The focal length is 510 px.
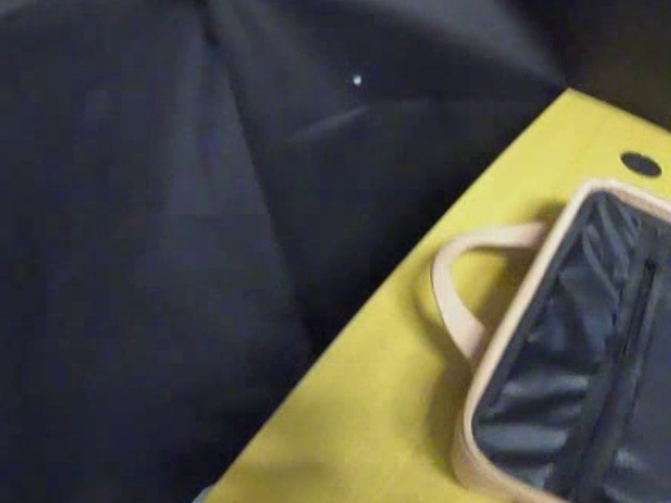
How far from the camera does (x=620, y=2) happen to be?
459mm

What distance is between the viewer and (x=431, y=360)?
31.8 centimetres

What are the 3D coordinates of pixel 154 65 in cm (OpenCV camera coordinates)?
(-18.0, -20.6, 42.8)

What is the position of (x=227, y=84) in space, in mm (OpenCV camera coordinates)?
(-121, -203, 497)

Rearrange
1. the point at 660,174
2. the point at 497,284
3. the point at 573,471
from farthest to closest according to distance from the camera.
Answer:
the point at 660,174
the point at 497,284
the point at 573,471

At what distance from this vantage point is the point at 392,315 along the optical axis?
349 mm

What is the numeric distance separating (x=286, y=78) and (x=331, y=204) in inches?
7.81

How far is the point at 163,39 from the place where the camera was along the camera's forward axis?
0.423 meters

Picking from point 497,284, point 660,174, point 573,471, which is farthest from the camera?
point 660,174

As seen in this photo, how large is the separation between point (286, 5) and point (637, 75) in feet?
1.473

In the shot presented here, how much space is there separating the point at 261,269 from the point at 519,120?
0.445m

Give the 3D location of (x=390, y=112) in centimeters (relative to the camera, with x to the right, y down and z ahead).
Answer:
(6.6, -21.5, 64.9)

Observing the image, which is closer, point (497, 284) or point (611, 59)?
point (497, 284)

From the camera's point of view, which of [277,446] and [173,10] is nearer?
[277,446]

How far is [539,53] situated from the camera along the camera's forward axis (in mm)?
612

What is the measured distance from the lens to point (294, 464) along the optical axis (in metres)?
0.270

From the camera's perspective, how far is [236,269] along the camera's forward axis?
577mm

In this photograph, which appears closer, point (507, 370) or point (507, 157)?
point (507, 370)

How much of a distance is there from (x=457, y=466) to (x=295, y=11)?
0.541m

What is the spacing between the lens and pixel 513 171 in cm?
49.6

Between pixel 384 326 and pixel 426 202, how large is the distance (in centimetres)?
41.9

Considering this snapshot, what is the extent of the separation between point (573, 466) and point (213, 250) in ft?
1.454

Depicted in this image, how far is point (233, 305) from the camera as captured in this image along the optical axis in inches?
23.14
